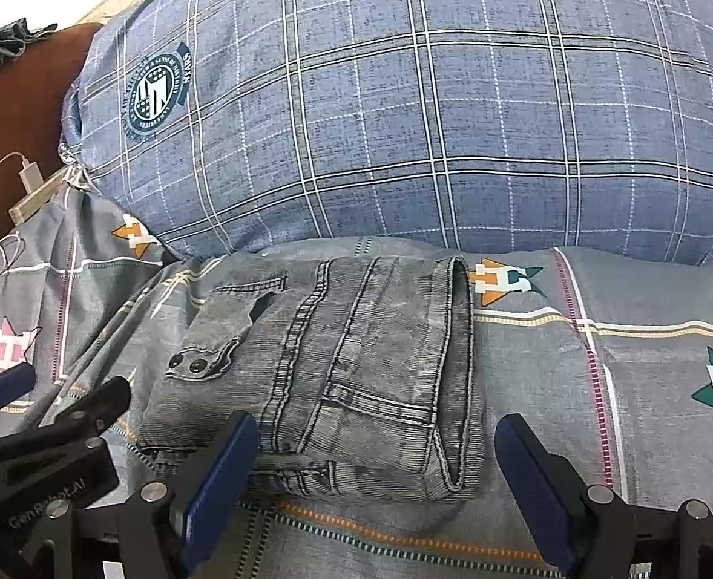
Could you check if the surface at (502, 323) is closer to the camera than 490 mm?
yes
So which is further, the surface at (351, 302) or the surface at (161, 251)?
the surface at (161, 251)
distance the surface at (256, 114) and the surface at (327, 514)
435 mm
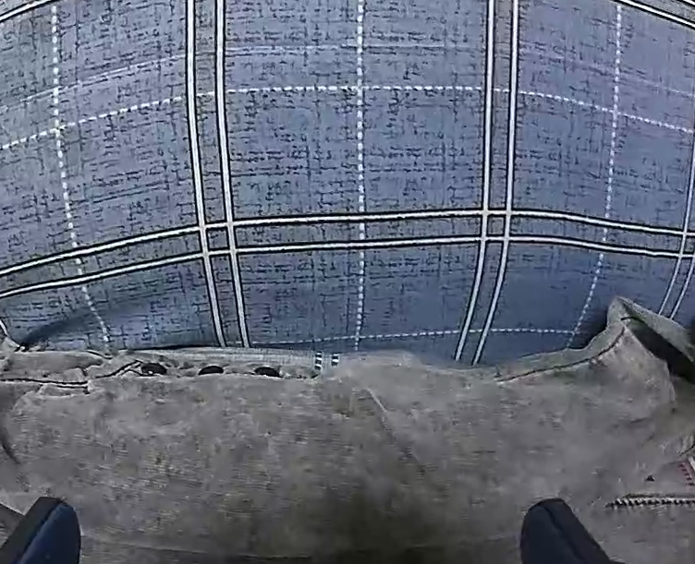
Could you check if the surface at (141, 118) is closer to the camera than 500 mm?
yes
distance the surface at (141, 118) and the surface at (532, 215)
220 mm
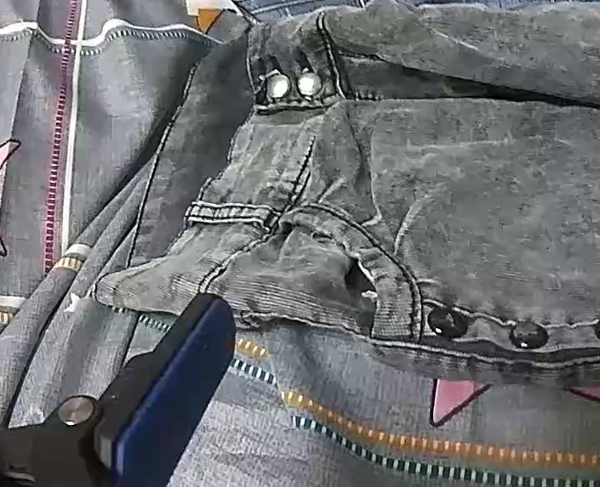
Could you check if the surface at (63, 63) is closer to the camera than 100 mm?
no
distance the surface at (464, 365) and the surface at (63, 63)
331 mm
